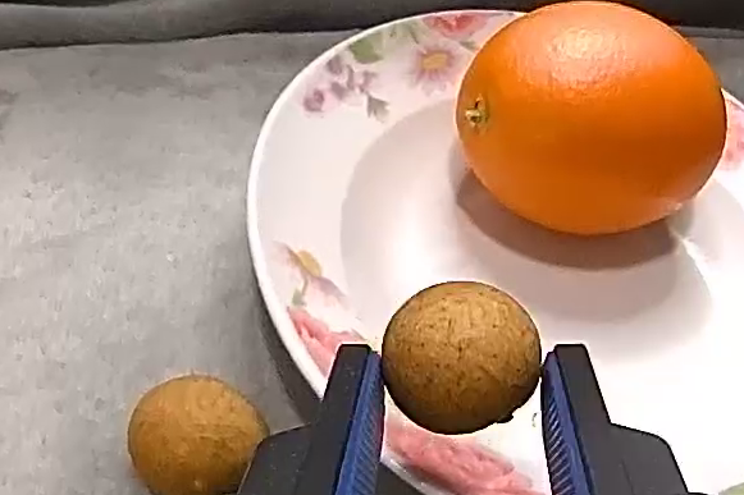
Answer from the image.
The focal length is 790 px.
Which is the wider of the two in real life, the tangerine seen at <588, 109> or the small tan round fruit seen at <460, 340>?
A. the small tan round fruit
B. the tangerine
B

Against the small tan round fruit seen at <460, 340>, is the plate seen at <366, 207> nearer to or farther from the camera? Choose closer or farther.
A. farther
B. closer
A

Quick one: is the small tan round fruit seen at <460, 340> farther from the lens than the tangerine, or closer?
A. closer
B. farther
A

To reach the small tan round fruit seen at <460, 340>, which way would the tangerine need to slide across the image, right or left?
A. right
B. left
B

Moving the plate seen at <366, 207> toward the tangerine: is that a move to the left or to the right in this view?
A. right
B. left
A

